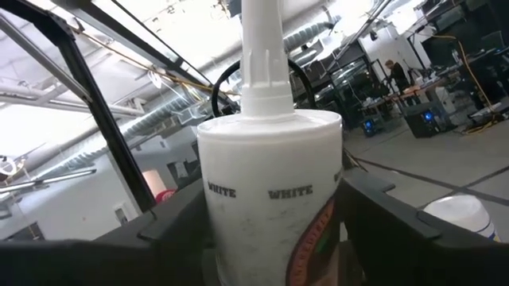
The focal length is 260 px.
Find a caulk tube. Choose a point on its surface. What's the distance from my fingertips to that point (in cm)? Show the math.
Where the fingertips would meet: pixel (277, 188), depth ≈ 10.9 cm
Caulk tube: pixel (271, 147), depth ≈ 7.3 cm
Ahead = object depth - fingertip depth = 7.3 - 10.9 = -3.6 cm
Right of the fingertips ≈ -0.5 cm
Down from the fingertips ≈ -1.8 cm
Total distance = √(ahead² + right² + down²) = √((-3.6)² + (-0.5)² + (-1.8)²) = 4.1 cm
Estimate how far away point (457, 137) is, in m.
3.625
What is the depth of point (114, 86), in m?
3.428
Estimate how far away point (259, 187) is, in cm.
7.7
